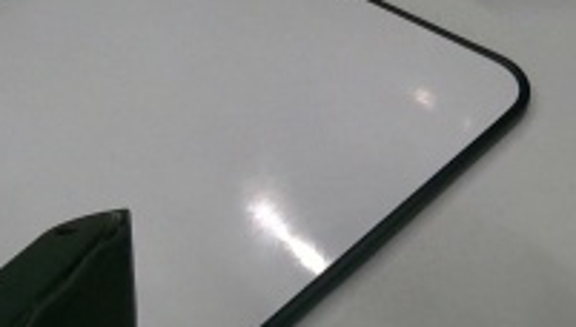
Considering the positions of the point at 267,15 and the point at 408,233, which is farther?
the point at 267,15

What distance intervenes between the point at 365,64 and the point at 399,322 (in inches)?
3.77

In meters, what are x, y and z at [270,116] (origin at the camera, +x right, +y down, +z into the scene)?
(-0.005, -0.015, 0.197)

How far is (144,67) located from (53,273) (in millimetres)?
156

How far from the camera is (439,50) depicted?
0.21 metres

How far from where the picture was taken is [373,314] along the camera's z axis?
0.15 meters

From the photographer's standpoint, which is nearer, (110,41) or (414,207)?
(414,207)

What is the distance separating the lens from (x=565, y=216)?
160mm

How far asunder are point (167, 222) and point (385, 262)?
6.0 cm

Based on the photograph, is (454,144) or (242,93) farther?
(242,93)

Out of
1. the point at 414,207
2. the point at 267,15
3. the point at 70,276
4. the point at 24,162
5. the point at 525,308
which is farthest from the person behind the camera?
the point at 267,15

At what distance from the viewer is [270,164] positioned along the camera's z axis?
7.20 inches

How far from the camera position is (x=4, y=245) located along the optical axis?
0.17m

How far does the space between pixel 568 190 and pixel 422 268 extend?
0.158 ft

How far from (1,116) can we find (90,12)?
6.0cm

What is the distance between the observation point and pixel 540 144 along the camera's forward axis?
17.9 cm

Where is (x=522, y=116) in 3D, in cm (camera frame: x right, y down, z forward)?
(7.2, -1.4, 18.7)

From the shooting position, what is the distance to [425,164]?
0.577 ft

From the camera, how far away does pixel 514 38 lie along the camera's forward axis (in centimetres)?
21.5

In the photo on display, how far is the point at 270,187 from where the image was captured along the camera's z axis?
0.18 metres

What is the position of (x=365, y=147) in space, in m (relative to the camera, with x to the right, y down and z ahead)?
(0.023, -0.005, 0.183)

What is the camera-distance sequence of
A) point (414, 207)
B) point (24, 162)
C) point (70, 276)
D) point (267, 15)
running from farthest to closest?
point (267, 15), point (24, 162), point (414, 207), point (70, 276)

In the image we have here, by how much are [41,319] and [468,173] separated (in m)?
0.13
